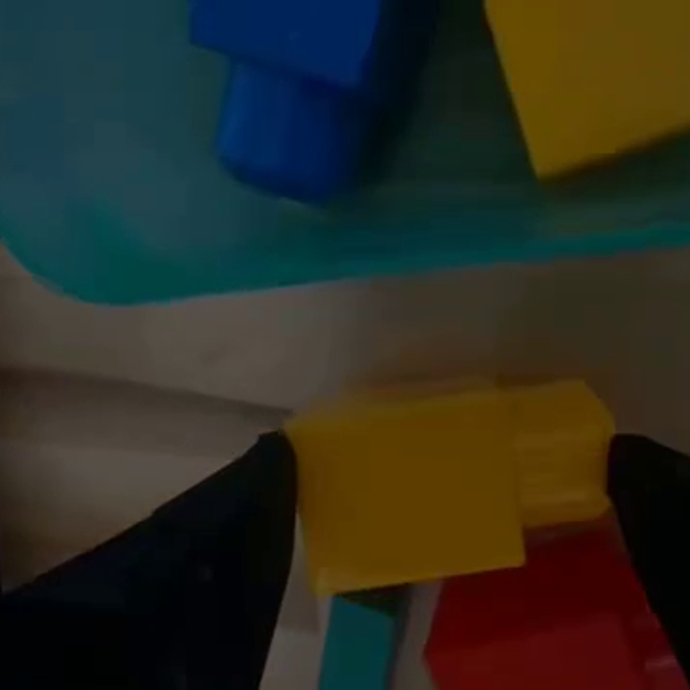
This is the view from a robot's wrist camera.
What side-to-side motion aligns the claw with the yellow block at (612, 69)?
Looks like 1.8 centimetres to the right.
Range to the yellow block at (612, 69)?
It's 8.3 centimetres away.
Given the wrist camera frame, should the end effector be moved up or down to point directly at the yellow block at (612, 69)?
Needs to go up.
